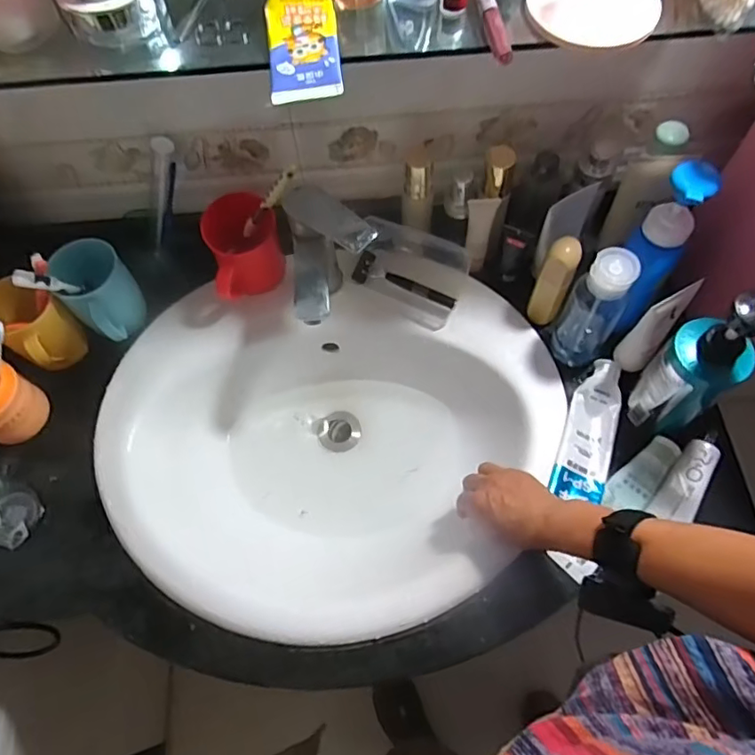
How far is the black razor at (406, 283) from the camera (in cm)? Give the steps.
Edge pixels: (358, 259), (450, 310)
True span parallel to the image plane ≈ 13.4 cm
Span in the image = √((450 − 358)² + (310 − 259)²) = 105 px
Focal length ≈ 560 px
Depth = focal length × true span / span in the image = 560 × 13.4 / 105 = 71.5 cm
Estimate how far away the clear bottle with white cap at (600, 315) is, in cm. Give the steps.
Edge pixels: (623, 247), (565, 365)
True span parallel to the image plane ≈ 14.4 cm
Span in the image = √((623 − 565)² + (365 − 247)²) = 131 px
Depth = focal length × true span / span in the image = 560 × 14.4 / 131 = 61.6 cm
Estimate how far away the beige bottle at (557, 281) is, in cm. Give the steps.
Edge pixels: (573, 236), (534, 324)
True span parallel to the image plane ≈ 11.2 cm
Span in the image = √((573 − 534)² + (324 − 236)²) = 96 px
Depth = focal length × true span / span in the image = 560 × 11.2 / 96 = 65.3 cm
